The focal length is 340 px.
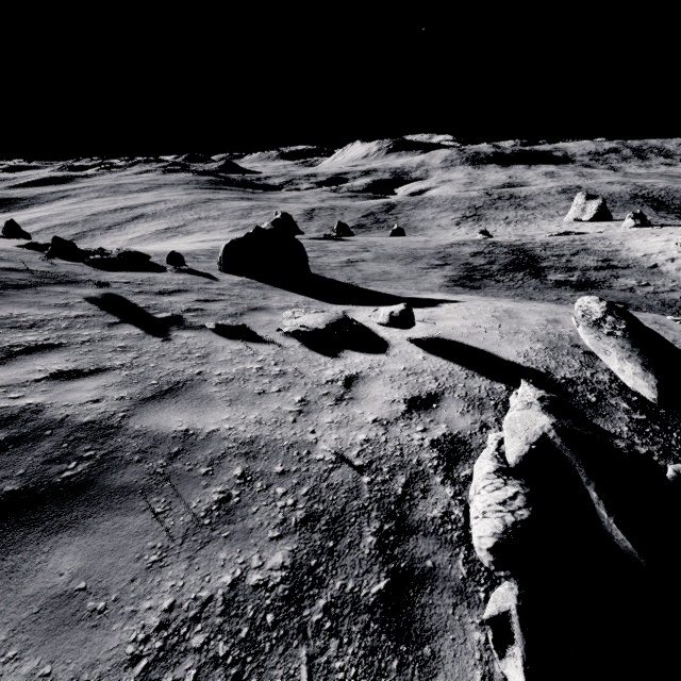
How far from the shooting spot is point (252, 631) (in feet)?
6.50

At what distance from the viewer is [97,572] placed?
2156 millimetres

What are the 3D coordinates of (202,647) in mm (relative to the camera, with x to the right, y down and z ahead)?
(-765, 1705, 1891)

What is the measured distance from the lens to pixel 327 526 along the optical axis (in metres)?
2.61

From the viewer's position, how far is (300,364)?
5215 millimetres

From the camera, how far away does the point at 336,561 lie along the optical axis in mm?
2375

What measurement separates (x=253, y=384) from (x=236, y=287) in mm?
6021

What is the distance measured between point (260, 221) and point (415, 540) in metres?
73.4

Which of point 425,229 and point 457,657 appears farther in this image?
point 425,229

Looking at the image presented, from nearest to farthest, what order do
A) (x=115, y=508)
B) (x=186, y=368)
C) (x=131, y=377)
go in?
(x=115, y=508)
(x=131, y=377)
(x=186, y=368)

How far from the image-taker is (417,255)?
20828mm

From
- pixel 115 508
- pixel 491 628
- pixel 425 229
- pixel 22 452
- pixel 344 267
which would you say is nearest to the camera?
pixel 491 628

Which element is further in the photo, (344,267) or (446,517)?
(344,267)

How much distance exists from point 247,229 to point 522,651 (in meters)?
67.1

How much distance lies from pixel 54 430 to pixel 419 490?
3.31 meters

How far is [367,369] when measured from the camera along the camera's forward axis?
511 cm

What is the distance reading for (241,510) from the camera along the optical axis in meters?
2.66

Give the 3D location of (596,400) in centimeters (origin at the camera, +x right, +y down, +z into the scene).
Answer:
(330, 77, 439)

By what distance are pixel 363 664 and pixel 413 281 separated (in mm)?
13886

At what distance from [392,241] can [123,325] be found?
23.1m

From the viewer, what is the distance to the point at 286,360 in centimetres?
530

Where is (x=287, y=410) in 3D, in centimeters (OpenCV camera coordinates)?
(-60, 80, 390)

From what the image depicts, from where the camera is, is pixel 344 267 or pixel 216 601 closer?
pixel 216 601
